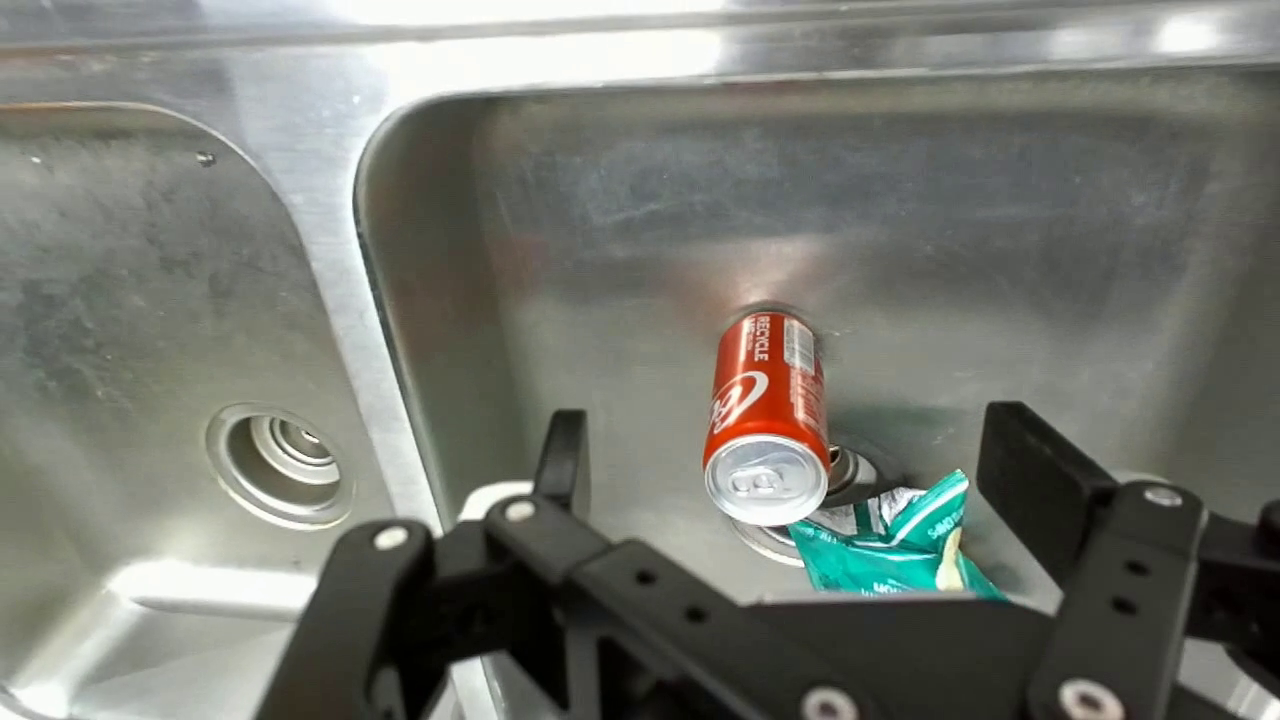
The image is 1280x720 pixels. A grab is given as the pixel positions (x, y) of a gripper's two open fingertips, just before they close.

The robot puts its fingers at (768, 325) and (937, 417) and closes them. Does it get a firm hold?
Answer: No

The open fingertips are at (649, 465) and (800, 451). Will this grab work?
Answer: No

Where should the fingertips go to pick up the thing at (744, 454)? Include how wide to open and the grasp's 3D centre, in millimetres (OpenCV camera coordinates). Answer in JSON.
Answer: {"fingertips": [[685, 430], [850, 439]], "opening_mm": 77, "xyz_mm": [57, 39, 345]}

